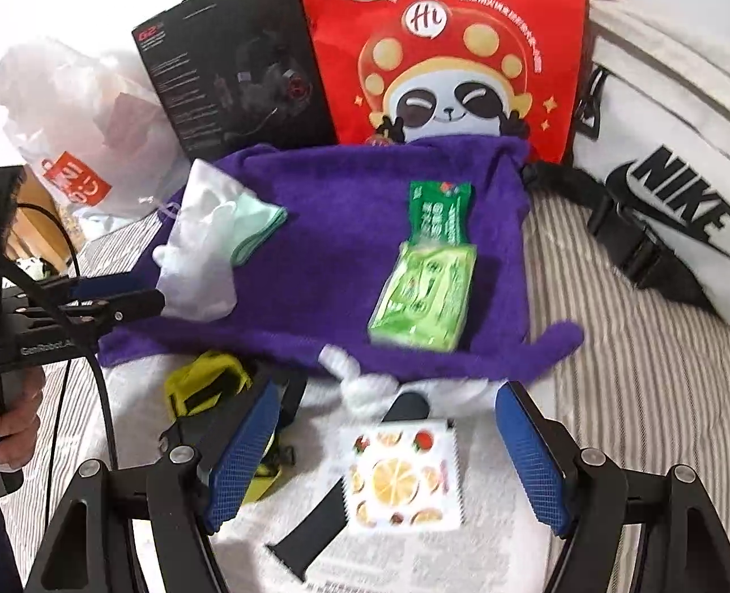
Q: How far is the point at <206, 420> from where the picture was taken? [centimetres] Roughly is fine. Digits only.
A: 19
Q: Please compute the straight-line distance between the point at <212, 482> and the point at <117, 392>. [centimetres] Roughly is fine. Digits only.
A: 27
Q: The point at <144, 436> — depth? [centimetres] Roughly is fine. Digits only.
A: 22
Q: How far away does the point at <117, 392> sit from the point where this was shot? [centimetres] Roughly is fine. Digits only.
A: 25
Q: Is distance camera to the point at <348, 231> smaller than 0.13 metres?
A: No.
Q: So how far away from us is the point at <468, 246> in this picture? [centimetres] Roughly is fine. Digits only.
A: 22
